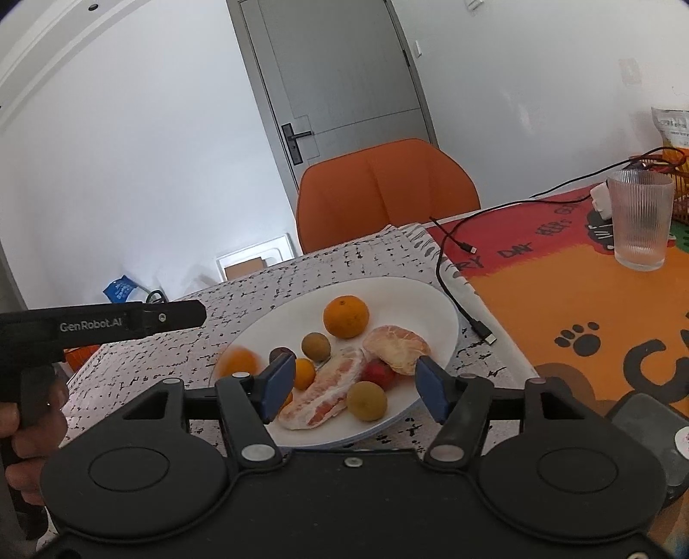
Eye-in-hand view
Depth difference? the surface at [133, 117] vs. the surface at [354, 163].
[A] 248.8 centimetres
[B] 152.1 centimetres
[C] 93.0 centimetres
[D] 56.8 centimetres
D
Any idea how far the surface at [354, 163] is from the surface at [277, 285]?
[A] 23.7 centimetres
[B] 218.4 centimetres
[C] 104.2 centimetres
[D] 49.7 centimetres
D
From the viewpoint of this shot, is the surface at [277, 285] under 30 centimetres away?
[A] No
[B] Yes
A
How far back from the lens is the surface at [350, 192]?
[A] 48.5 centimetres
[B] 81.6 centimetres
[C] 28.8 centimetres
[D] 137.4 centimetres
B
For the surface at [196, 223] and the surface at [369, 59], whose distance to the camera is larger?
[A] the surface at [196, 223]
[B] the surface at [369, 59]
A
Quick sanity check: the surface at [327, 390] more than 50 centimetres out from the camera?
[A] Yes
[B] No
B
The surface at [350, 192] to the surface at [196, 223], how far?
[A] 356.1 centimetres
[B] 130.1 centimetres
[C] 78.6 centimetres
[D] 215.2 centimetres
B
